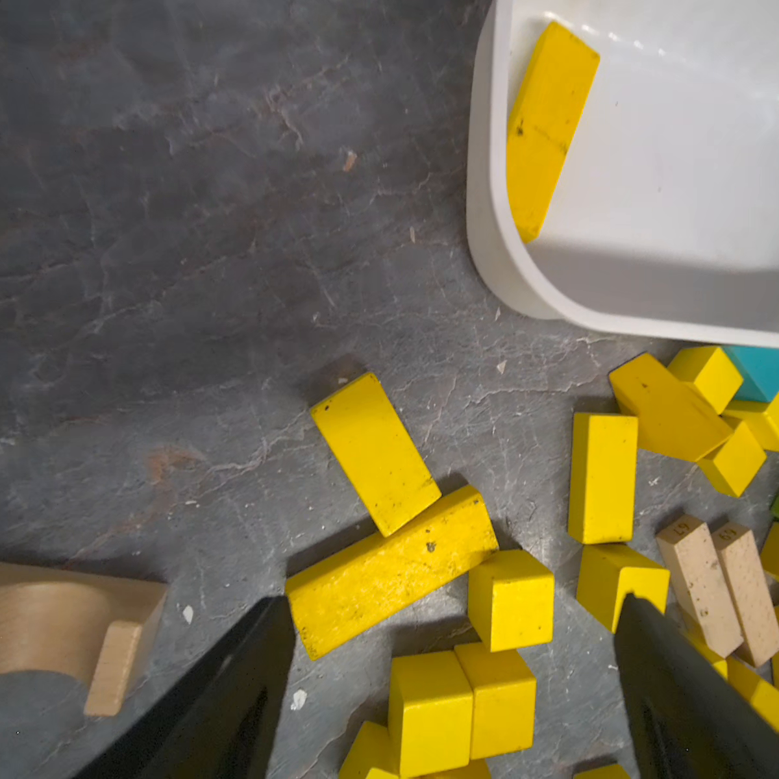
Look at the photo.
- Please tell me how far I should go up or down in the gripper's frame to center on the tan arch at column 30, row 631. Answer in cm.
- In the gripper's own frame, the vertical correction needed to align with the tan arch at column 30, row 631 is 5 centimetres down.
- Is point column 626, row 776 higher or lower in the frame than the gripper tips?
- Point column 626, row 776 is lower in the frame.
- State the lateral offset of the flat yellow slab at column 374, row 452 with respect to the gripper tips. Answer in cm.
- My estimate is 3 centimetres to the left.
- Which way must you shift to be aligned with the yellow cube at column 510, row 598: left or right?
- The answer is right.
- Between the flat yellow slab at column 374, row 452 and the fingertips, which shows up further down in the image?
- The fingertips are further down in the image.
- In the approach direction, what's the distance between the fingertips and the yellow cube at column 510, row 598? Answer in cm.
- Estimated 7 centimetres.
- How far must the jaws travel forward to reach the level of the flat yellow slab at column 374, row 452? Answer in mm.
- About 89 millimetres along the axis.
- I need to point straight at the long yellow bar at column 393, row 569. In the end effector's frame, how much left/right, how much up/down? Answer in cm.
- You'd move 2 centimetres to the left and 7 centimetres down.
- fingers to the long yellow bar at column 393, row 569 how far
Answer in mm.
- I estimate 100 millimetres.
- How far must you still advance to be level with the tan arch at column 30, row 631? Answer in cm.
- 3 centimetres forward.
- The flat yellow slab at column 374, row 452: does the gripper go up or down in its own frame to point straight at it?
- Shift down.
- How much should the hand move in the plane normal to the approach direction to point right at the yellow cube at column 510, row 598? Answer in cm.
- In the tool frame, pointing the fingers straight at the yellow cube at column 510, row 598 calls for a shift of 3 centimetres to the right and 8 centimetres down.
